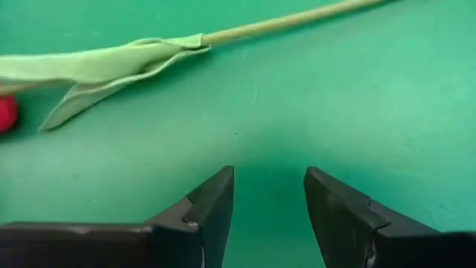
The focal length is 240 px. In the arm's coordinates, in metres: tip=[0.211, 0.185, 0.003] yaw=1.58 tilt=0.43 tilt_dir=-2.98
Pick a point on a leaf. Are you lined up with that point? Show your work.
Leaf: pixel (127, 60)
Where the gripper would land: (262, 177)
Error right in the image ~ -0.064 m
Error up in the image ~ 0.056 m
Image right, in the arm's axes = (cos(yaw), sin(yaw)) = (cos(1.58), sin(1.58)) = (-0.009, 1.000)
Image up, in the arm's axes = (-sin(yaw), cos(yaw)) = (-1.000, -0.009)
Move = error right * image right + error up * image up = -0.064 * (-0.009, 1.000) + 0.056 * (-1.000, -0.009) = (-0.055, -0.065) m
Target = tip + move = (0.211, 0.185) + (-0.055, -0.065) = (0.156, 0.120) m
Distance to move = sqrt((-0.055)**2 + (-0.065)**2) = 0.085 m
Lined up (within 0.02 m)? 0.085 >= 0.02, so no
